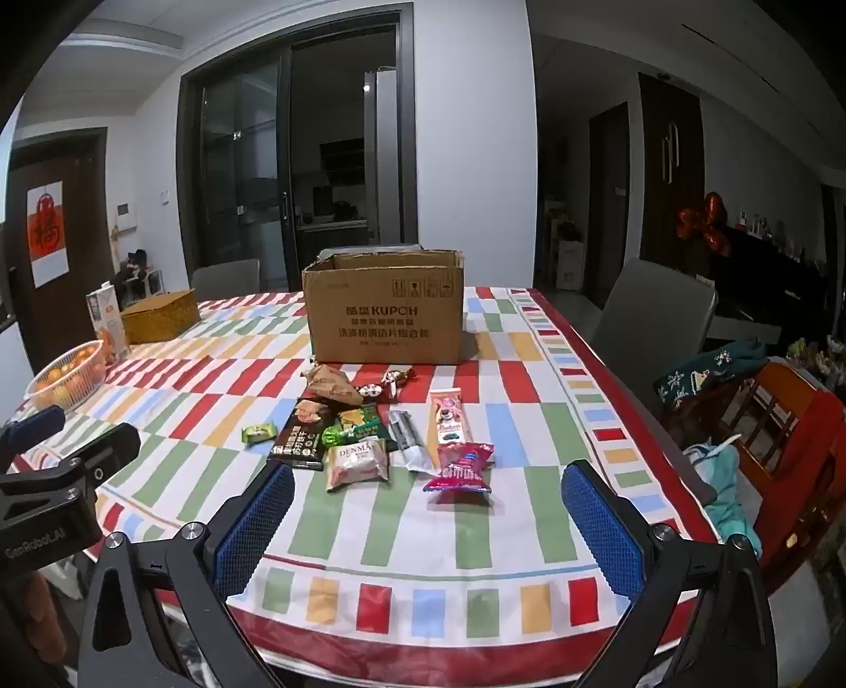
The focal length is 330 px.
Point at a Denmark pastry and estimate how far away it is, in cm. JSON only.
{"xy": [357, 466], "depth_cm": 28.4}
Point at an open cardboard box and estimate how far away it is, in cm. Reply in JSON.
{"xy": [384, 318], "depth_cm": 46.1}
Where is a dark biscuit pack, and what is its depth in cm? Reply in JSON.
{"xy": [302, 437], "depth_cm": 32.9}
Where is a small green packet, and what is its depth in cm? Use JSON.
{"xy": [259, 434], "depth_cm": 33.7}
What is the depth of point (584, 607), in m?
0.164
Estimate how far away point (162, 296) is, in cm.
71.1
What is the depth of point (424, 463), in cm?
30.4
